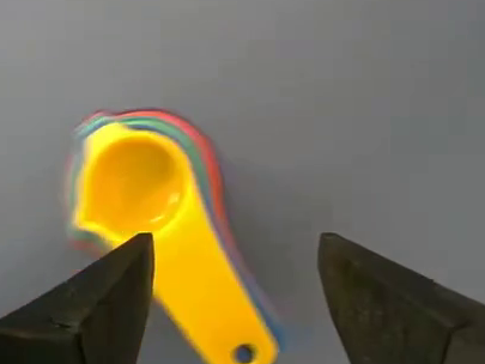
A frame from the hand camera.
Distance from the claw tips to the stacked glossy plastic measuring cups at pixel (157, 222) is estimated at 8.3 cm.
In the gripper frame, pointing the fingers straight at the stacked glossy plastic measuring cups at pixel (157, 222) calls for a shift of 3.2 cm left and 2.5 cm down.
